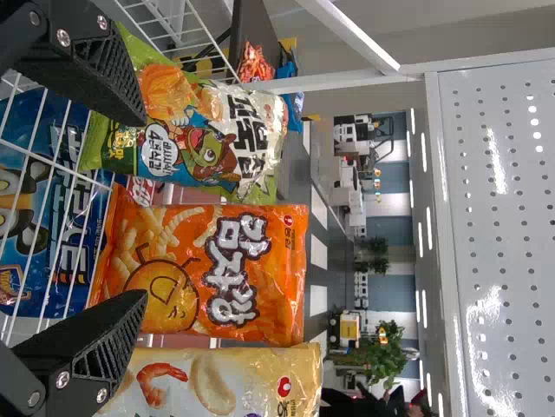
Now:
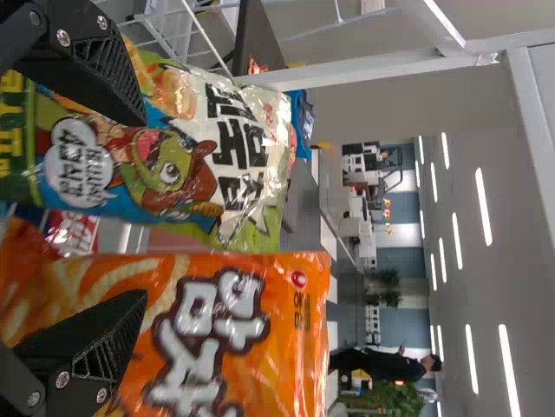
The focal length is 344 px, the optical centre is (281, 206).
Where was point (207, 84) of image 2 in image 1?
[229, 96]
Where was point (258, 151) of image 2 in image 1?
[262, 139]
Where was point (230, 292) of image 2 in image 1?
[247, 226]
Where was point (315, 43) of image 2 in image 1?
[306, 20]
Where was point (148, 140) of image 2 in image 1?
[196, 135]
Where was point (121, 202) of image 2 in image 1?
[182, 173]
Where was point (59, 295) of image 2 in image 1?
[152, 226]
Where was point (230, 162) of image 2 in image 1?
[244, 147]
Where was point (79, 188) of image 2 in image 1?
[159, 164]
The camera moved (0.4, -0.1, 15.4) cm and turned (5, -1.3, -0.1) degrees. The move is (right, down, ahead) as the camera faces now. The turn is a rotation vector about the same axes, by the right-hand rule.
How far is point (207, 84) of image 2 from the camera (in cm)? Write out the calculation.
Match in image 1: (229, 96)
Lens distortion: small
Corrected for the turn = (229, 96) rotated by (-5, 1.3, 0.1) degrees = (238, 128)
Shift in y = 128 - 84 = 44 px
Pixels from centre = 128 - 206 = -78 px
Depth = (focal length * move down - pixels from centre * move ahead) / shift = (344 * (-0.1) - (-78) * 15.4) / 44 = (-34.4 - (-1201.2)) / 44 = 1166.8 / 44 = 26.5 cm
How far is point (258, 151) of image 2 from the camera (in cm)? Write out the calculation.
Match in image 1: (262, 139)
Lens distortion: small
Corrected for the turn = (262, 139) rotated by (-5, 1.3, 0.1) degrees = (270, 170)
Shift in y = 170 - 151 = 19 px
Pixels from centre = 170 - 206 = -36 px
Depth = (focal length * move down - pixels from centre * move ahead) / shift = (344 * (-0.1) - (-36) * 15.4) / 19 = (-34.4 - (-554.4)) / 19 = 520 / 19 = 27.4 cm
